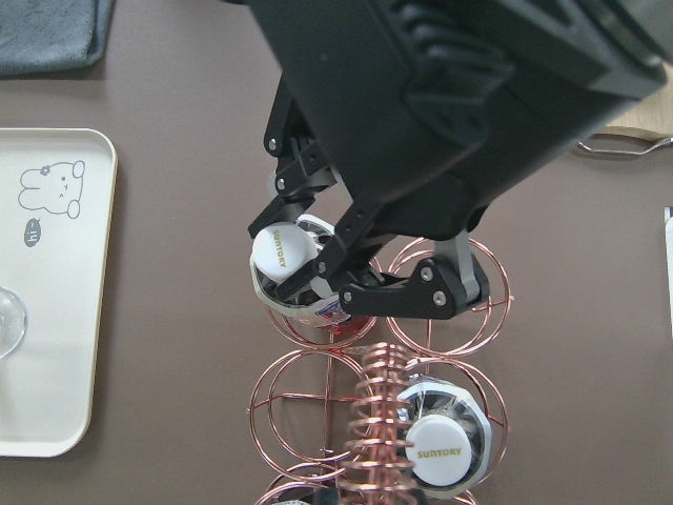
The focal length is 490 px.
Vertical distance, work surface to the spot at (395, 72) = 377 mm
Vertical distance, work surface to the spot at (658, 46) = 360 mm
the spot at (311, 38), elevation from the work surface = 373 mm
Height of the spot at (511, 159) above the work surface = 322 mm
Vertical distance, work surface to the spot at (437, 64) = 379 mm
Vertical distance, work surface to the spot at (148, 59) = 0 mm
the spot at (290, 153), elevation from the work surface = 240 mm
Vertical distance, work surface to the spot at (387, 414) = 129 mm
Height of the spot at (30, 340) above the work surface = 0 mm
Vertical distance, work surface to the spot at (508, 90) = 341 mm
